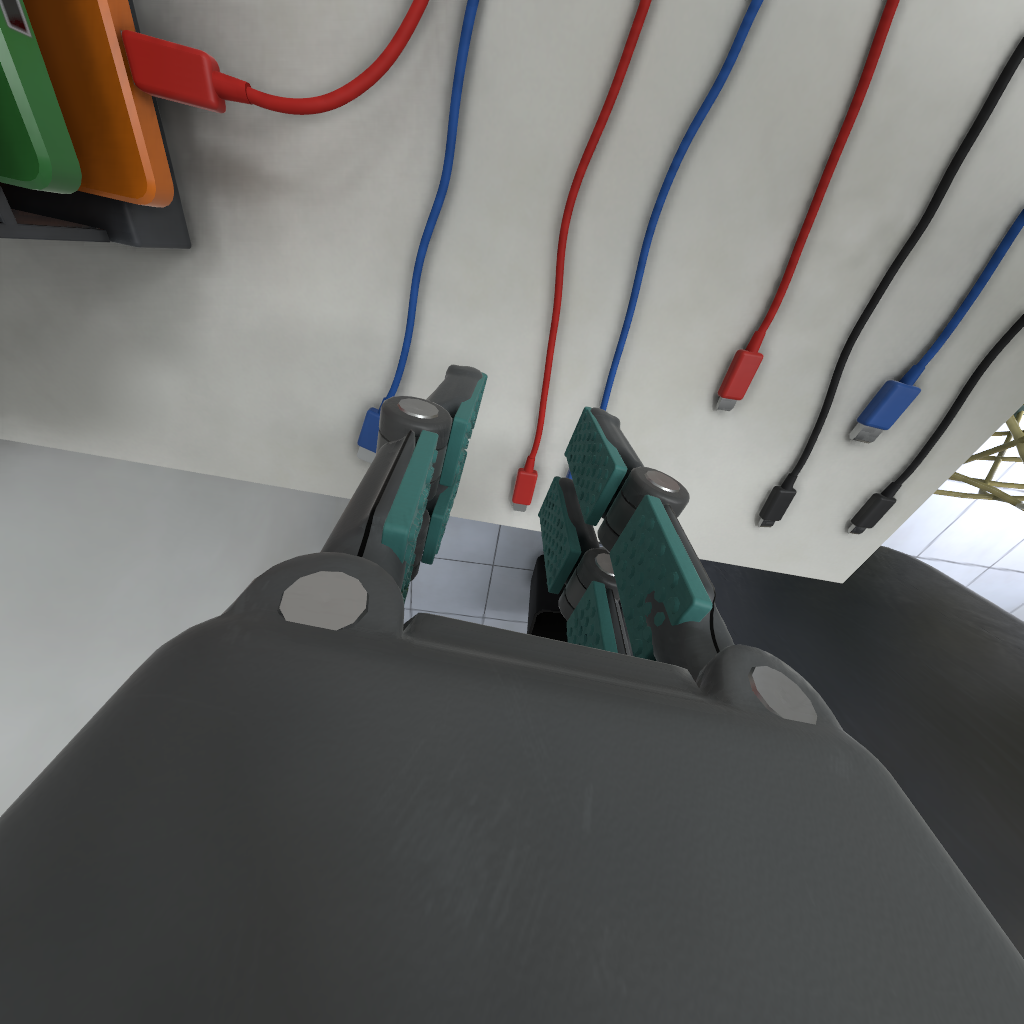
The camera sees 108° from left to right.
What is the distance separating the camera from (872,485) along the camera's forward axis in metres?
0.23

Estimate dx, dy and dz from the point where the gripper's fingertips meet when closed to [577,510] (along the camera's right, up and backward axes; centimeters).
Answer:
(2.2, -1.3, -0.1)

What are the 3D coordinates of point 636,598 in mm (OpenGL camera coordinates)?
(26, -18, -76)

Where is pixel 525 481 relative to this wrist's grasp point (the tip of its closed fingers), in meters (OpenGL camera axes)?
(0.007, 0.005, -0.097)

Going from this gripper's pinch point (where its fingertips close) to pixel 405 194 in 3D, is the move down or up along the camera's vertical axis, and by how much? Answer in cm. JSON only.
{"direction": "up", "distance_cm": 12.1}

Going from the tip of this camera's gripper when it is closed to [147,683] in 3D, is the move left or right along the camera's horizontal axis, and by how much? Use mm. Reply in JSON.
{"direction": "left", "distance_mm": 28}

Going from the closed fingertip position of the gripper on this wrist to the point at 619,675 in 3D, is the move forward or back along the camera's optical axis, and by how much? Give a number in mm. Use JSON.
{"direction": "back", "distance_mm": 83}

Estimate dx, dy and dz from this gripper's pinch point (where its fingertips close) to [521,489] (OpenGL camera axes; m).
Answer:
(0.005, 0.001, -0.101)

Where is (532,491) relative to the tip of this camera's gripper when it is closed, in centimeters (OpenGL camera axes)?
(1.2, 0.0, -10.2)

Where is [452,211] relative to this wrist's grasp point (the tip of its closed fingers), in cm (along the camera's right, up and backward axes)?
(-2.7, 11.6, -3.0)

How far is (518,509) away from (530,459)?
0.04 m

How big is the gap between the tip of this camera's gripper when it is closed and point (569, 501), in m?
0.02

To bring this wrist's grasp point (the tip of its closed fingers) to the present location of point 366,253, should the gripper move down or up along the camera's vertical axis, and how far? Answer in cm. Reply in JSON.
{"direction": "up", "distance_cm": 10.4}

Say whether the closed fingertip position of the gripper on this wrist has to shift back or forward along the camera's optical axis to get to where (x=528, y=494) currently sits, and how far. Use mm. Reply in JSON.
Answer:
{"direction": "forward", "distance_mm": 103}

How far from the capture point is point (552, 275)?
0.562ft

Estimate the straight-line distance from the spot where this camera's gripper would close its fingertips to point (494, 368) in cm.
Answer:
9.2

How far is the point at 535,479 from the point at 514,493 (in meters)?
0.02

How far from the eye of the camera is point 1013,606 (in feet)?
4.53

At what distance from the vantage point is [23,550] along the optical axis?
0.870 ft
